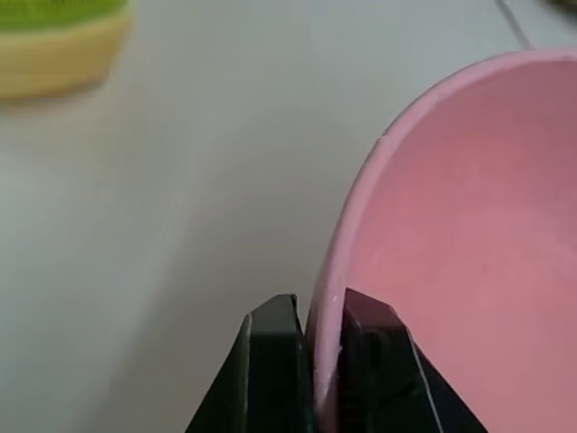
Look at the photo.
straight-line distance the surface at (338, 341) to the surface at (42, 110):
144 mm
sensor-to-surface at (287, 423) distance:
61 mm
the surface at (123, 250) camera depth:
169 mm
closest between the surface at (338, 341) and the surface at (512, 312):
the surface at (338, 341)
